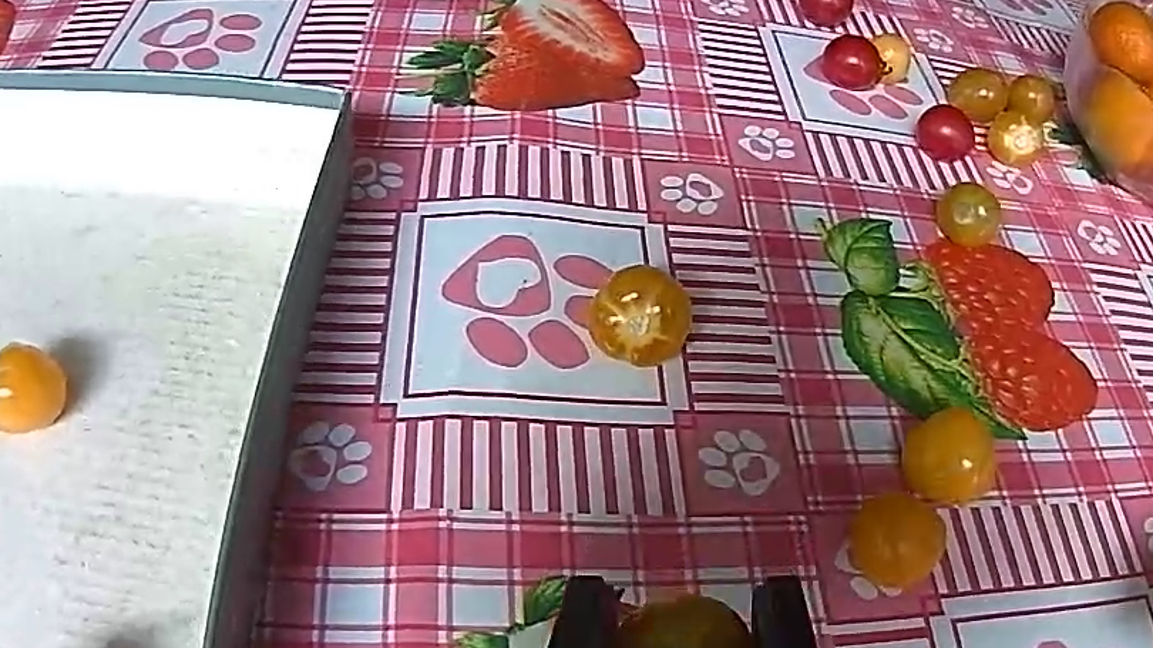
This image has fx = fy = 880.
Q1. If a person has spotted the smaller orange fruit located at column 980, row 94, is looking rightward in the picture the right advice for finding the orange-yellow tomato located at column 641, row 312?
A1. No

Q2. Starting at the smaller orange fruit located at column 980, row 94 in the picture, which horizontal direction leads away from the orange-yellow tomato located at column 641, row 312, right or left?
A2. Right

Q3. Were the photo printed and hung upside down on a wall, which of the smaller orange fruit located at column 980, row 94 or the orange-yellow tomato located at column 641, row 312 would be seen nearer the ceiling?
A3. The orange-yellow tomato

